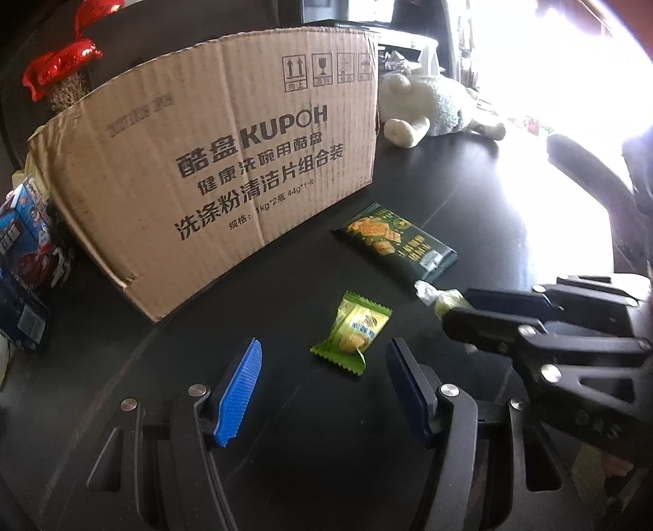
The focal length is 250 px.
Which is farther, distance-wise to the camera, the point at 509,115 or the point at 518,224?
the point at 509,115

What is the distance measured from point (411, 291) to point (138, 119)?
189mm

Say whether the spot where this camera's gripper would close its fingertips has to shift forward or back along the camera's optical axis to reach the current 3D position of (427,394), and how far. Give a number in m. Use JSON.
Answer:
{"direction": "back", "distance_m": 0.057}

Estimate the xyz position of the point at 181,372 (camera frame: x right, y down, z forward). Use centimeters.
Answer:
(-9.1, 6.1, 13.4)

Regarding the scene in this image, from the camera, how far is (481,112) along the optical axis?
6.766 feet

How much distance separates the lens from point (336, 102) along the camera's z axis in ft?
0.468

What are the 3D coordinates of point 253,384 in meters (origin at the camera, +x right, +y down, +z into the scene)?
(-0.032, 0.049, 0.105)

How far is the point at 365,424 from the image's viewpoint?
0.117m

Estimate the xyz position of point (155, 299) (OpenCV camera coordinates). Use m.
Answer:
(-0.110, 0.014, 0.137)

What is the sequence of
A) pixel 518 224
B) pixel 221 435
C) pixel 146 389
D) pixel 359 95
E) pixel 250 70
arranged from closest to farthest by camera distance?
pixel 221 435 < pixel 250 70 < pixel 146 389 < pixel 359 95 < pixel 518 224

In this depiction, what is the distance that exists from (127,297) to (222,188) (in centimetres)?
8.9

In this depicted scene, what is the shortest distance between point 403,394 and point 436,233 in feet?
0.506

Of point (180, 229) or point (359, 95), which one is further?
point (359, 95)

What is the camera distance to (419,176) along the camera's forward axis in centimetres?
25.7

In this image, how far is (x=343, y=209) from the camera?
219mm

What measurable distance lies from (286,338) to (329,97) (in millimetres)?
160

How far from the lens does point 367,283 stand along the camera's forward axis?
172mm

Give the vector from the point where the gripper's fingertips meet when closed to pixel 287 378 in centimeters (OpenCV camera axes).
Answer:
(-2.0, 2.2, 0.3)

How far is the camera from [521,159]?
0.328m

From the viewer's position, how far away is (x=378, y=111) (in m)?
0.353

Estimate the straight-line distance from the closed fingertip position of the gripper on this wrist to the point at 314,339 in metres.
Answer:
0.019

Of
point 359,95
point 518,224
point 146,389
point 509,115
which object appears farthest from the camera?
point 509,115

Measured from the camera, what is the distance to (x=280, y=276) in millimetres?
177

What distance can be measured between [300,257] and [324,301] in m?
0.042

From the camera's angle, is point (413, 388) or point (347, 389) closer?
point (413, 388)

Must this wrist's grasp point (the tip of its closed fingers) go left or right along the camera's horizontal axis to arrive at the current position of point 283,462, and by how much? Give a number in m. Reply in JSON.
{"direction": "left", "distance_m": 0.021}

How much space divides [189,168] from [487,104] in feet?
12.499
